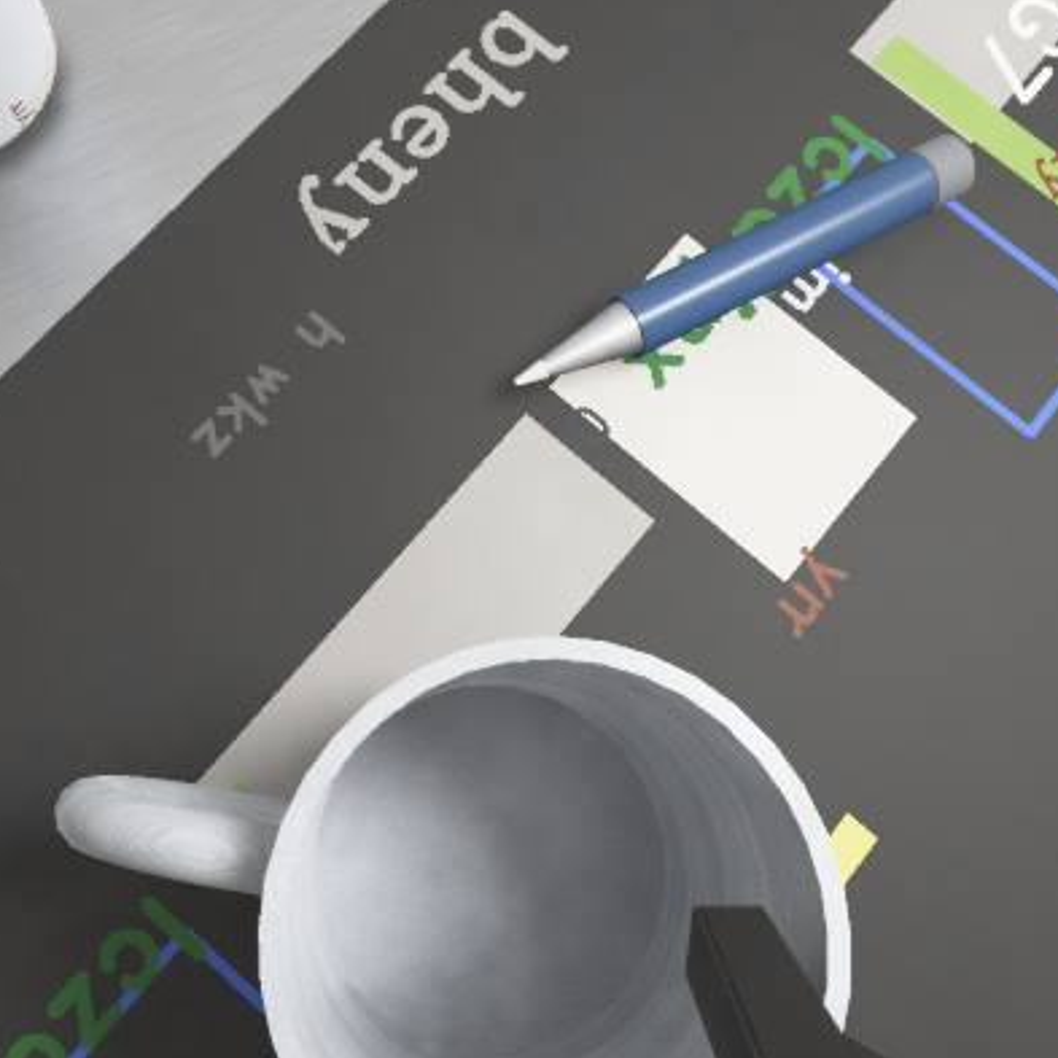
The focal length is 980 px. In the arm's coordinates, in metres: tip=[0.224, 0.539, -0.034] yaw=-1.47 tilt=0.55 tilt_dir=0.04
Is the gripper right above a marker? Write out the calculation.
Marker: pixel (765, 257)
Going straight down, the gripper lands at: (342, 876)
Gap right in the image ≈ 0.090 m
Gap up in the image ≈ 0.129 m
Image right, in the arm's axes = (cos(yaw), sin(yaw)) = (cos(-1.47), sin(-1.47)) = (0.101, -0.995)
Image up, in the arm's axes = (-sin(yaw), cos(yaw)) = (0.995, 0.101)
Move = gap right * image right + gap up * image up = 0.090 * (0.101, -0.995) + 0.129 * (0.995, 0.101) = (0.137, -0.077) m
Goal = tip + move = (0.224, 0.539) + (0.137, -0.077) = (0.361, 0.462) m
Length of the move = sqrt(0.137^2 + (-0.077)^2) = 0.157 m
Lined up (within 0.02 m)? 0.157 >= 0.02, so no
